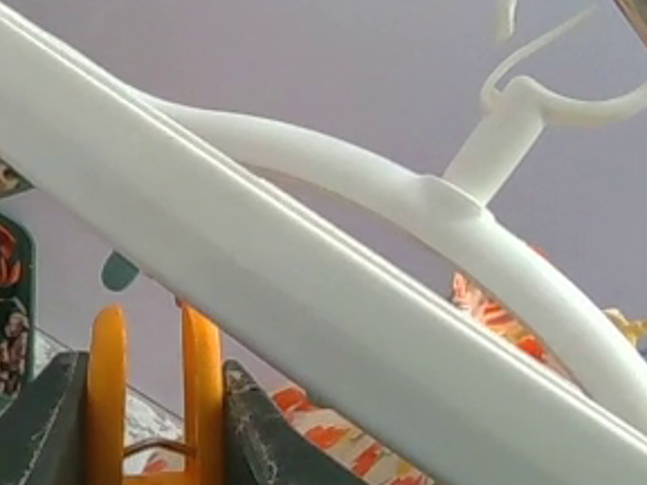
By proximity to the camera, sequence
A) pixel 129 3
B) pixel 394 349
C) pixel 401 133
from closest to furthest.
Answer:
1. pixel 394 349
2. pixel 129 3
3. pixel 401 133

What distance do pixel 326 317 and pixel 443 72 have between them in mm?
734

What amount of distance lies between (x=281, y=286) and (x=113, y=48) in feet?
2.263

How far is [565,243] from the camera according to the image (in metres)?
0.925

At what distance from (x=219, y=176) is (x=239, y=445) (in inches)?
1.38

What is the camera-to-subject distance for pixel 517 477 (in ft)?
0.375

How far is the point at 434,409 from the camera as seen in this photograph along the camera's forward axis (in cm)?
11.4

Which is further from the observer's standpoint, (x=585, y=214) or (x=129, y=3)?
(x=585, y=214)

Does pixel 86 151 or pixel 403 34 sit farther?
pixel 403 34

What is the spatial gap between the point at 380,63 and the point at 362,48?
0.023 meters

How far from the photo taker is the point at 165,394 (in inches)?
39.01

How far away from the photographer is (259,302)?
114 millimetres

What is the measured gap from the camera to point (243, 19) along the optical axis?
2.502 ft

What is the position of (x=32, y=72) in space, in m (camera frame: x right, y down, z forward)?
(-0.041, -0.024, 0.120)

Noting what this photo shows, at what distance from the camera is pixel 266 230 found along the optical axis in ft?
0.377

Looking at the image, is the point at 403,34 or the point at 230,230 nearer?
the point at 230,230

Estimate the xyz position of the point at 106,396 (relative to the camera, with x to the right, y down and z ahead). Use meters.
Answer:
(-0.031, 0.022, 0.124)

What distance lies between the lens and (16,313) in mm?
740

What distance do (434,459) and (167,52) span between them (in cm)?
69.7

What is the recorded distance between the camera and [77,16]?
28.95 inches

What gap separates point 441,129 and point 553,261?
7.55 inches

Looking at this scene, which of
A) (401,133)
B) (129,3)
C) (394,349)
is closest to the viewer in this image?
(394,349)

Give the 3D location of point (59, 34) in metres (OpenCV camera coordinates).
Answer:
(-0.227, -0.181, 0.741)
